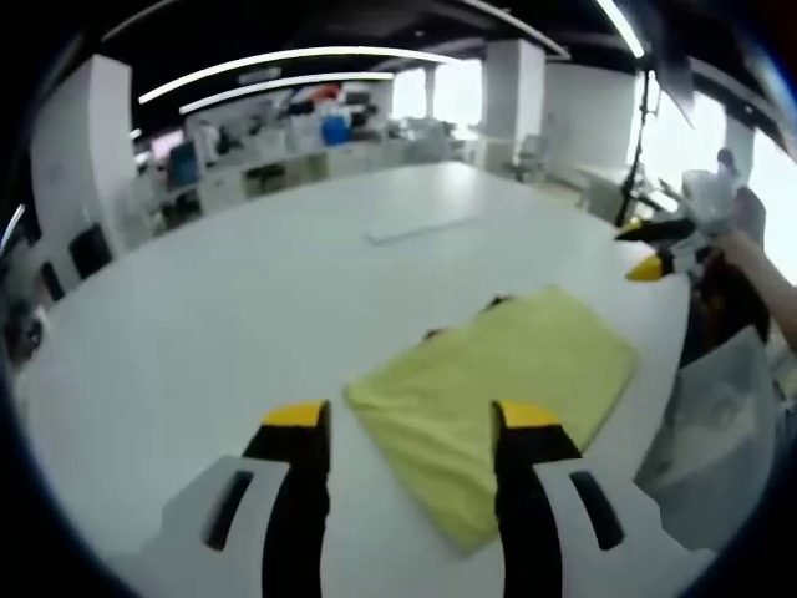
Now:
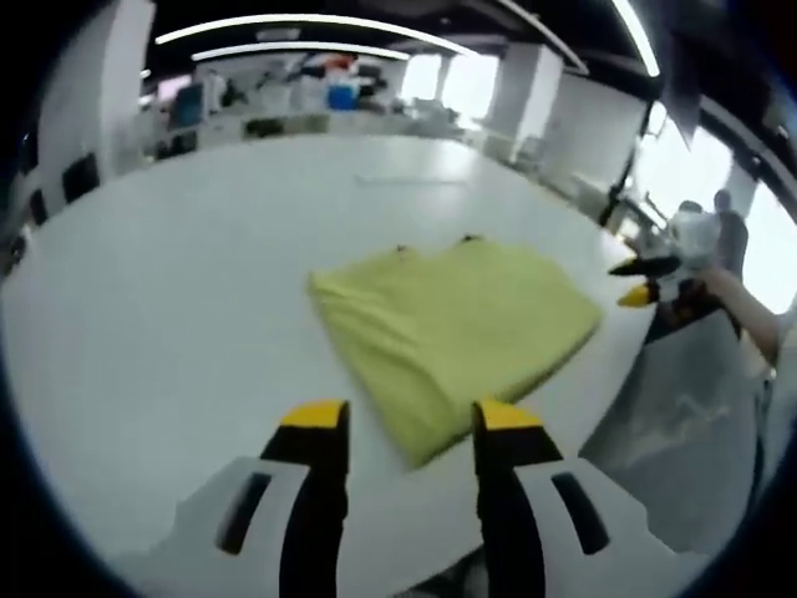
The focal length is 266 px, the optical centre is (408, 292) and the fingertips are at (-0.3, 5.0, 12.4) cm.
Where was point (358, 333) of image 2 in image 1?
[408, 452]
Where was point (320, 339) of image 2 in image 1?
[372, 459]
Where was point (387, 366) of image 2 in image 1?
[439, 482]
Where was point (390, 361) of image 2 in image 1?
[440, 476]
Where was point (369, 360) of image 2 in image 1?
[421, 478]
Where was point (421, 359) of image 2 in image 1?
[467, 466]
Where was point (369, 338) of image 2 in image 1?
[419, 456]
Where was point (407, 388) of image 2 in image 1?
[459, 500]
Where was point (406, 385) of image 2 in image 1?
[457, 498]
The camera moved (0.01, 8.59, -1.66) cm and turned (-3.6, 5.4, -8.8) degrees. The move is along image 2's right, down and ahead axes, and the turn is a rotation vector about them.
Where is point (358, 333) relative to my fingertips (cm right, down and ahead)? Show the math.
In image 1: (408, 452)
Lens distortion: too large to triangulate
Estimated depth: about 22.5 cm
Right of the camera: about -4.4 cm
Down from the camera: about 3.5 cm
From the fingertips = (right, down, depth) - fingertips = (-4.4, 3.5, 22.5) - (-0.3, 5.0, 12.4) = (-4.1, -1.5, 10.1) cm
Between the fingers? no
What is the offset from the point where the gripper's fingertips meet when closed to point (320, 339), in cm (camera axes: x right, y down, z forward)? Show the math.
In image 1: (372, 459)
Lens distortion: too large to triangulate
Estimated depth: about 22.3 cm
Right of the camera: about -7.8 cm
Down from the camera: about 4.1 cm
From the fingertips = (right, down, depth) - fingertips = (-7.8, 4.1, 22.3) - (-0.3, 5.0, 12.4) = (-7.5, -0.9, 9.9) cm
Between the fingers? no
